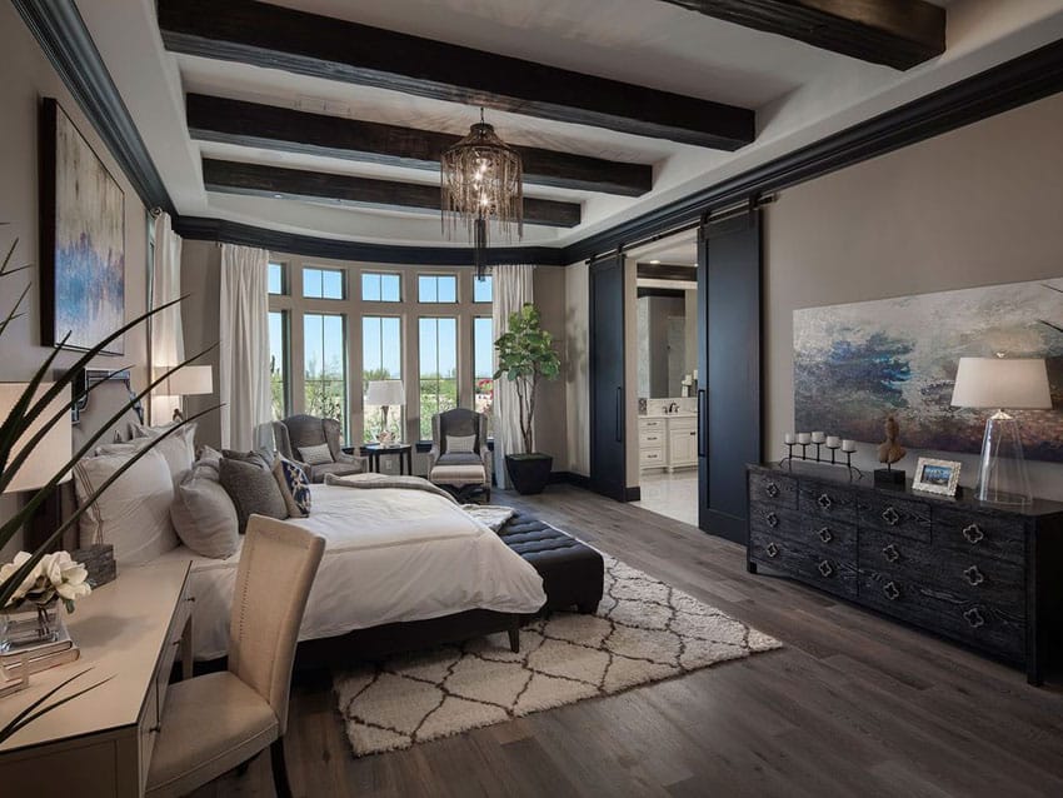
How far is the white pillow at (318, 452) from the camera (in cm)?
636.7
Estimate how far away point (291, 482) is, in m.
3.39
